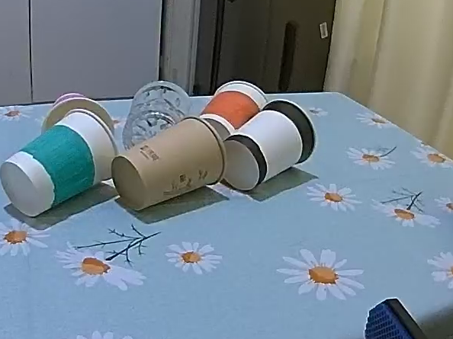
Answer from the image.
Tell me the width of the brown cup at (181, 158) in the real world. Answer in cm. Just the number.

5.6

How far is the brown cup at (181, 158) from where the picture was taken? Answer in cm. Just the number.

40.8

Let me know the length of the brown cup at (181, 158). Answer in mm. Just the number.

103

